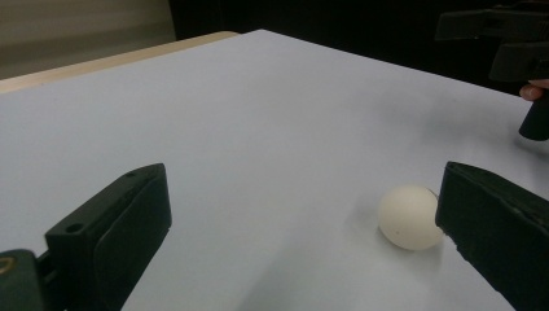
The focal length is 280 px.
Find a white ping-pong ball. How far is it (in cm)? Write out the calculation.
Position in the image: (407, 213)
Endpoints: (410, 185), (410, 249)
Size in pixels = 249 - 185 = 64 px
True size ~ 3.8 cm
Depth = focal length * true size / size in pixels = 280 * 3.8 / 64 = 16.6 cm
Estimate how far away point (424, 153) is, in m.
0.268
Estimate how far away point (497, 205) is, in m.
0.068
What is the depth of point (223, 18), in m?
1.375
